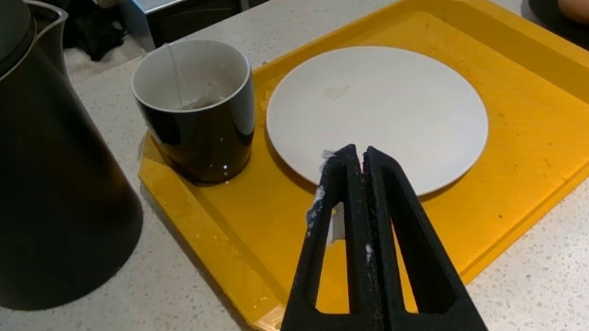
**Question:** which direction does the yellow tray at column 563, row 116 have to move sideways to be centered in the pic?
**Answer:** Left.

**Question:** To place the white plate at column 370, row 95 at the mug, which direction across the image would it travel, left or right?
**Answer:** Left.

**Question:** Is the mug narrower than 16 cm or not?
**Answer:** Yes.

